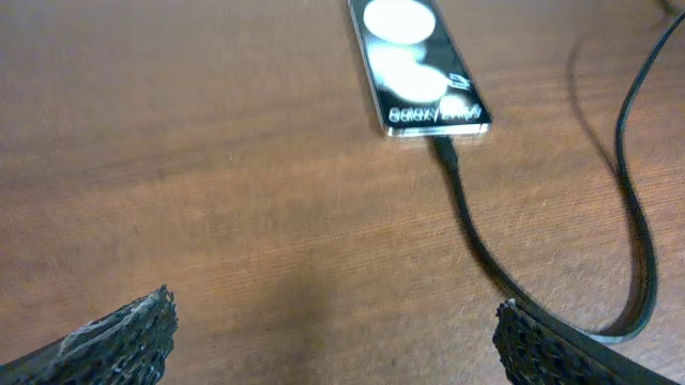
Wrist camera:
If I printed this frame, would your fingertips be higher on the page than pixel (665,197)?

no

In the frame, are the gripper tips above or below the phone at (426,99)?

below

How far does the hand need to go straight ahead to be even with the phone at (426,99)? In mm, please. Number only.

157

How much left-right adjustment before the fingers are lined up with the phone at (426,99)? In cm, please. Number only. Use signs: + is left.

-5.4

